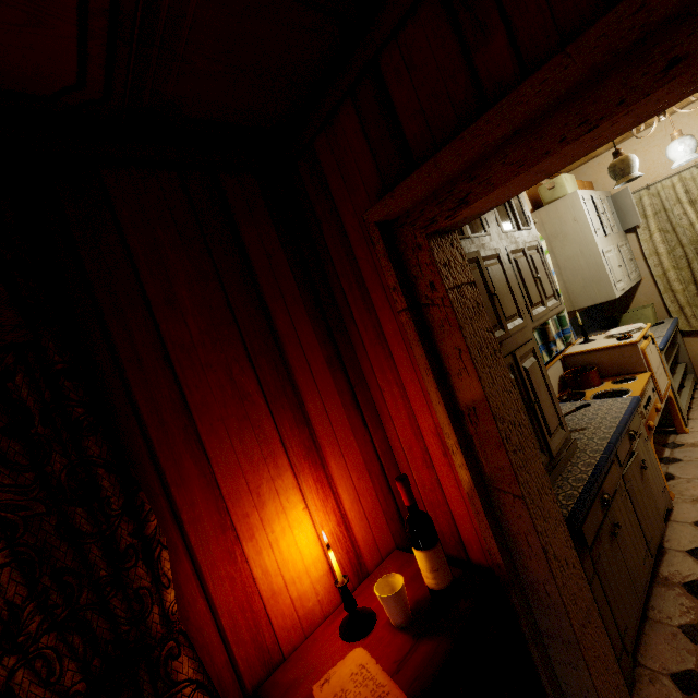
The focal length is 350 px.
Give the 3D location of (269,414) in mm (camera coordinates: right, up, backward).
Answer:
(-337, -281, -1487)

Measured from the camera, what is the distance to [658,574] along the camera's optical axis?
1.99 metres

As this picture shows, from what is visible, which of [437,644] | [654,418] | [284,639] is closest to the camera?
[437,644]

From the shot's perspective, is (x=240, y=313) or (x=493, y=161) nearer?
(x=493, y=161)

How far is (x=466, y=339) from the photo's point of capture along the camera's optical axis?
130 cm

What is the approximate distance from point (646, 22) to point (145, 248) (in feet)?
5.09

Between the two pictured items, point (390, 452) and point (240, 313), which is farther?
point (390, 452)

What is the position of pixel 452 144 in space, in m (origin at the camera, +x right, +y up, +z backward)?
(0.32, 0.63, -1.07)

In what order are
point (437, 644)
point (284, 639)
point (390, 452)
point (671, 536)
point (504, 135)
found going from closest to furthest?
point (504, 135)
point (437, 644)
point (284, 639)
point (390, 452)
point (671, 536)

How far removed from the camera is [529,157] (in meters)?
0.98

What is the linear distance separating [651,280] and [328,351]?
14.8 ft

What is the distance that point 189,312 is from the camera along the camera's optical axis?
4.52 feet

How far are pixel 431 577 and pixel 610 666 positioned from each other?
0.87 m

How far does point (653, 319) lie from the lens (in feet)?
13.1

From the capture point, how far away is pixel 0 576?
81 centimetres

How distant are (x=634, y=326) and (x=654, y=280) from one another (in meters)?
1.48

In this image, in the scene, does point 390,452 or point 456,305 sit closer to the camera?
point 456,305

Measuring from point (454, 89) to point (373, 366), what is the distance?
116 cm

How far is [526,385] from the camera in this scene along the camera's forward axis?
71.4 inches

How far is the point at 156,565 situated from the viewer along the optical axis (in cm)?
102

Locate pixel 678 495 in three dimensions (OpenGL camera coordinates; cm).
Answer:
(236, -105, -250)

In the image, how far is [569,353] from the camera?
3.22 meters

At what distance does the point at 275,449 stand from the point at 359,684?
31.8 inches
